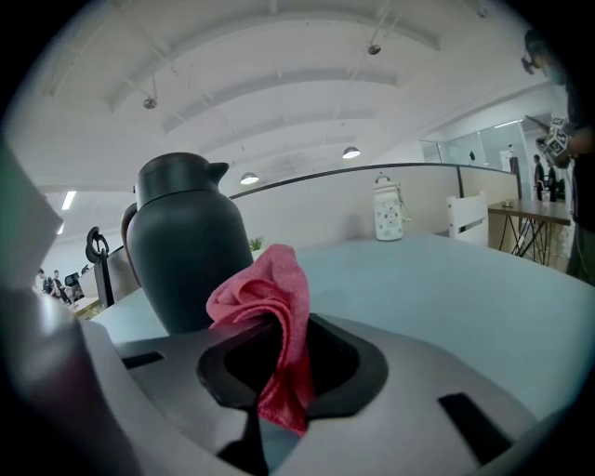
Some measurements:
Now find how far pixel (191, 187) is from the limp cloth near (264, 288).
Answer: about 0.112 m
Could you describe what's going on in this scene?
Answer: A gripper is at a pale table in a bright, white-ceilinged office, with a pink cloth at its jaws. A dark jug and a light-colored patterned bottle stand on the table near a partition. People can be seen in the background on both sides.
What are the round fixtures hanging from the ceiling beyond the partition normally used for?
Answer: Lighting up the room.
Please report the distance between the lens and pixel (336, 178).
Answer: about 0.449 m
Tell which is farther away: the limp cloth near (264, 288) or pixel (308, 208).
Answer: pixel (308, 208)
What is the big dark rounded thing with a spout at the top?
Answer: It is a dark jug that looks like a thermal carafe.
